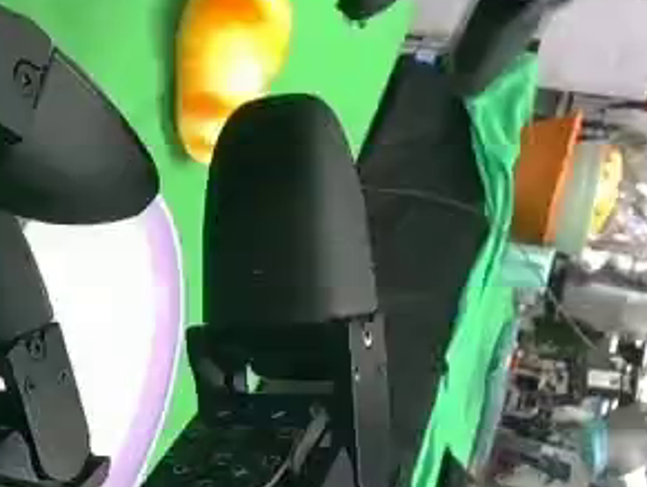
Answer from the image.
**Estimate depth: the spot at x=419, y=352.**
101.6 centimeters.

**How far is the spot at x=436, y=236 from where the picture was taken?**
104.8 centimeters.

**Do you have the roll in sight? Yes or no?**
Yes.

